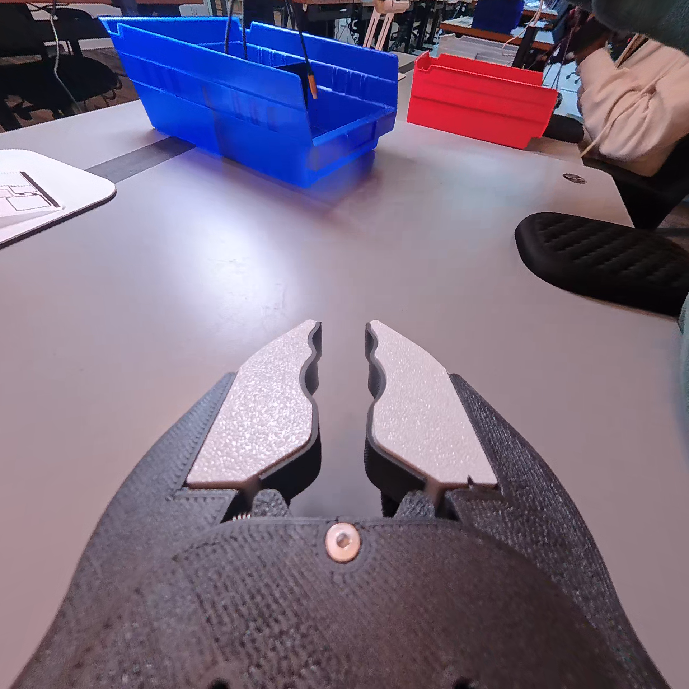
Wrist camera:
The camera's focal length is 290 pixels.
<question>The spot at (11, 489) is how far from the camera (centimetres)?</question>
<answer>13.4 cm.</answer>
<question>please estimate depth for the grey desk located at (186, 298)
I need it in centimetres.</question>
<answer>21.8 cm.</answer>
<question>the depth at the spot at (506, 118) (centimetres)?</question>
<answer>59.4 cm.</answer>
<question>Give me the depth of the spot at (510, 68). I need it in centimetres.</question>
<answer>67.2 cm.</answer>
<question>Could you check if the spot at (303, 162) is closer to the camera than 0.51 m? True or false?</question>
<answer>True.</answer>
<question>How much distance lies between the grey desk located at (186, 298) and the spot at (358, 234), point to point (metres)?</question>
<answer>0.174 m.</answer>
